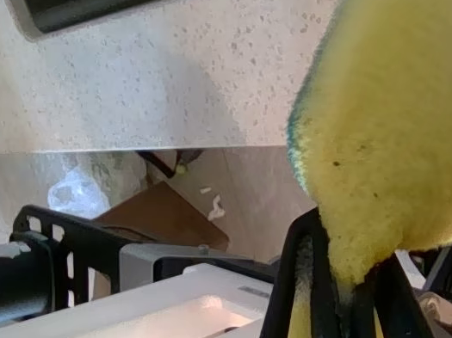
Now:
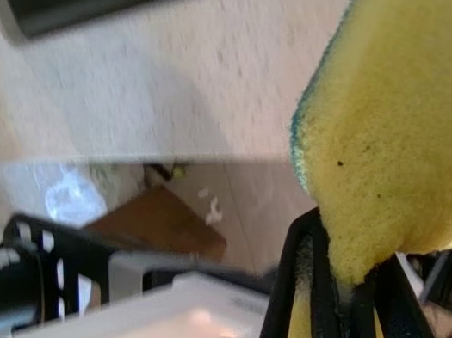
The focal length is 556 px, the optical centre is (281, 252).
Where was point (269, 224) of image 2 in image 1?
[271, 221]
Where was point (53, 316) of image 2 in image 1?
[63, 306]
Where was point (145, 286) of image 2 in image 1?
[155, 275]
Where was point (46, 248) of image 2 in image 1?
[57, 239]
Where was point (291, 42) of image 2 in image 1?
[304, 31]
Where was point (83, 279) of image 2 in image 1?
[92, 272]
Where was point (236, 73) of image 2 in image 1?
[250, 62]
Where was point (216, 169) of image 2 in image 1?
[218, 166]
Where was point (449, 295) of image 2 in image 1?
out of view
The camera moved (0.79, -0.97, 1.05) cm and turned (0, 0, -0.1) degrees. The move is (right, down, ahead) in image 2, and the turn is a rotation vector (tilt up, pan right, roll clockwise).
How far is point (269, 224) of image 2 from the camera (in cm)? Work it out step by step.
In image 1: (271, 221)
Lens distortion: small
Without the rotation = (271, 221) rotated by (0, 0, 0.1) degrees = (271, 221)
Parallax in y = 221 - 224 = -3 px, too small to triangulate
Depth by eye ≈ 173.2 cm
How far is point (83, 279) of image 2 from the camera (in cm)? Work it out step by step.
In image 1: (92, 272)
Lens distortion: small
Without the rotation = (92, 272) rotated by (0, 0, 0.1) degrees = (92, 272)
Parallax in x = 92 - 83 = 9 px, too small to triangulate
Depth by eye ≈ 59.7 cm
